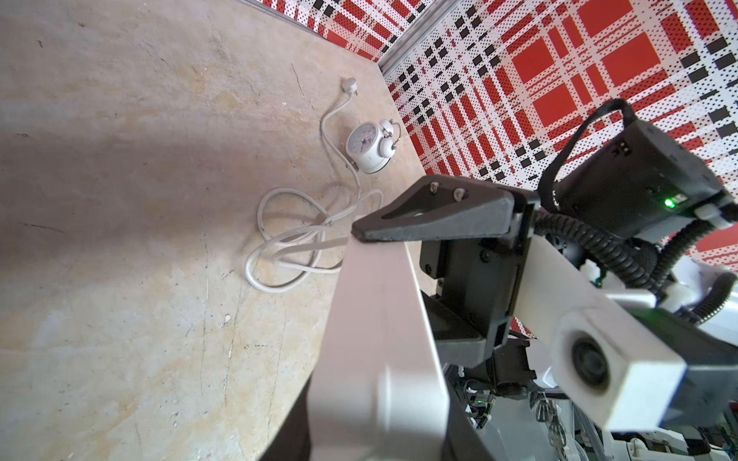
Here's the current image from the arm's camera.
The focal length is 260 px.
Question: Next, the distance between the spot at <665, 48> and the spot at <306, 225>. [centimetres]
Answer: approx. 75.7 centimeters

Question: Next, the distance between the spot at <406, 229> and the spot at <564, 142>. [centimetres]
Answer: approx. 69.8 centimeters

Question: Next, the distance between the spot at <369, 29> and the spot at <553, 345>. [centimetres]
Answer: approx. 80.7 centimeters

